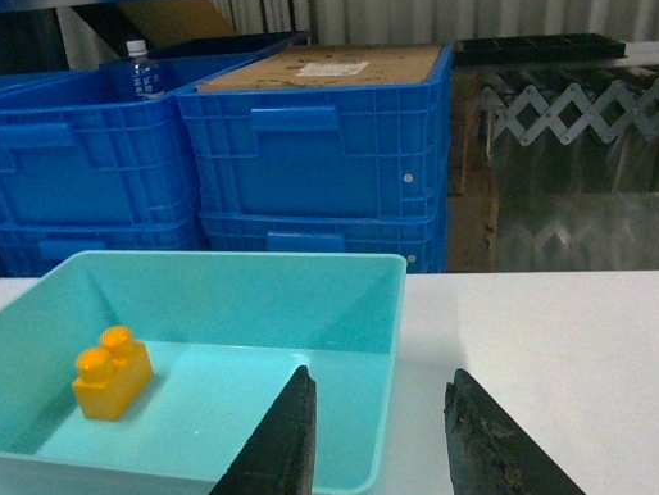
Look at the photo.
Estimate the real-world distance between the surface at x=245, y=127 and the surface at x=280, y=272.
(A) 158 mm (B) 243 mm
B
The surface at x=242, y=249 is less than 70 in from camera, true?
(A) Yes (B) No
A
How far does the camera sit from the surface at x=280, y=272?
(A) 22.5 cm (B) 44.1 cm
B
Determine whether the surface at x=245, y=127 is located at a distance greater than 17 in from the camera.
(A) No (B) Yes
B
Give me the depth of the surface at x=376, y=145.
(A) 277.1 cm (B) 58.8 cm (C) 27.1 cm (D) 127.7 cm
B
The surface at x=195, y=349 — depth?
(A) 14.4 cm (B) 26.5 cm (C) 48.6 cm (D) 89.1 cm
C
